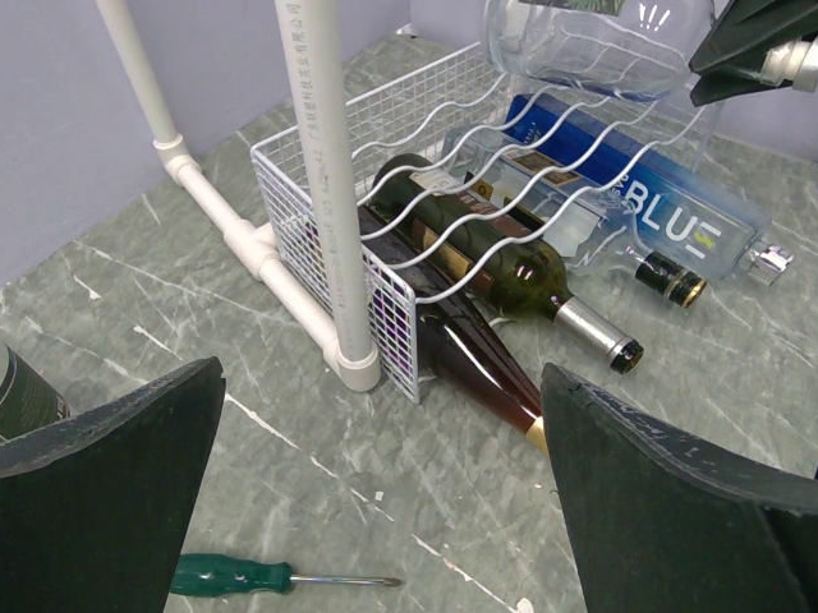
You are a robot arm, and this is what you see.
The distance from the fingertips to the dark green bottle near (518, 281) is 33 centimeters.
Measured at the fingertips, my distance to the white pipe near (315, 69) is 16 centimeters.
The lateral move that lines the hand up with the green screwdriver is 12 centimeters to the left.
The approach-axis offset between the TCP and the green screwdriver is 1 centimeter.
